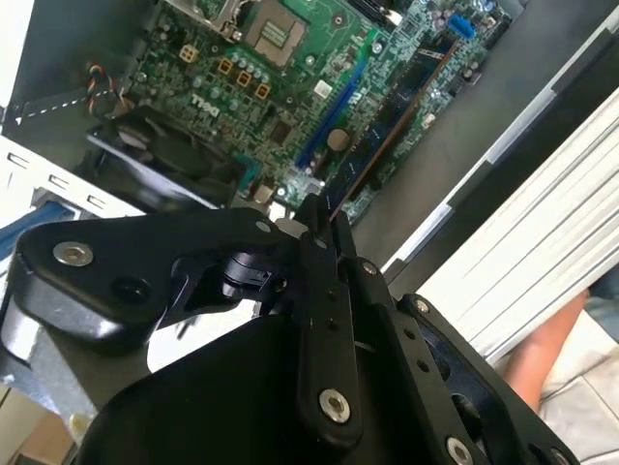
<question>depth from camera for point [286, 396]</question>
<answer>6.8 cm</answer>
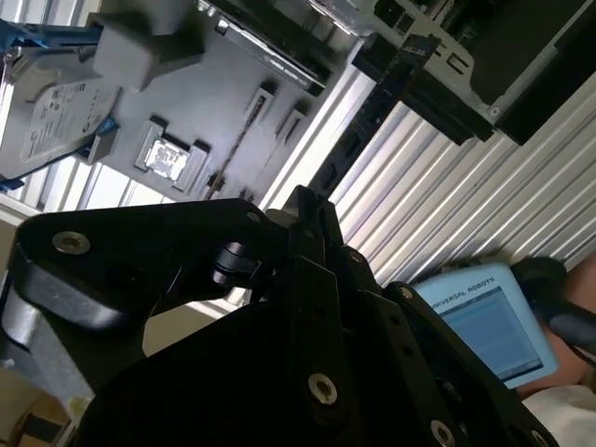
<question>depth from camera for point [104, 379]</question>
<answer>6.1 cm</answer>
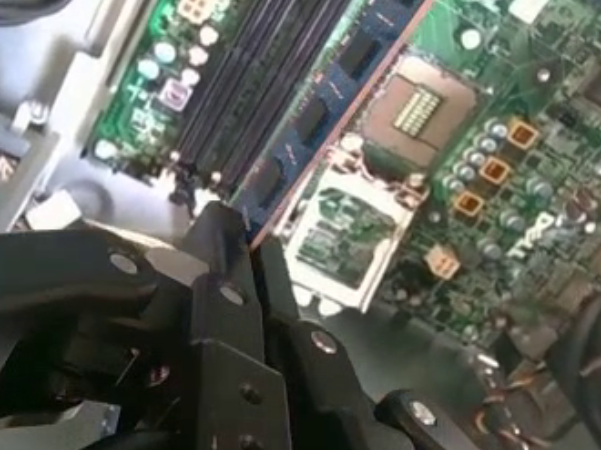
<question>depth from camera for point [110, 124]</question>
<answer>31.1 cm</answer>
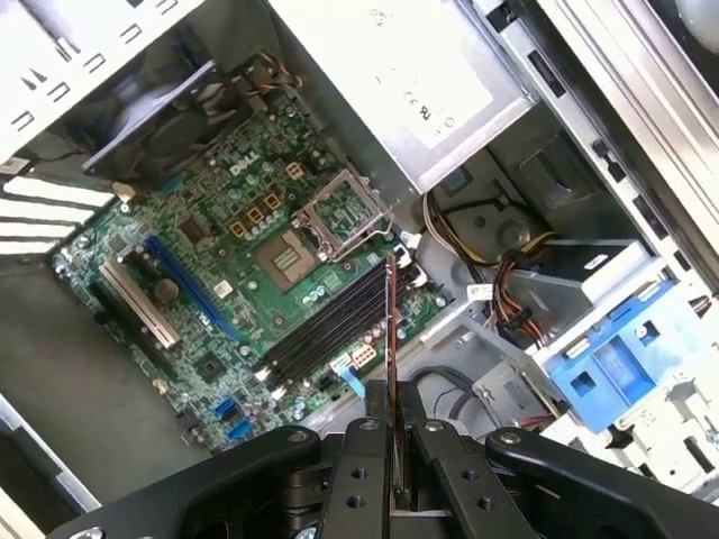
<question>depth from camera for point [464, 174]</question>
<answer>38.5 cm</answer>
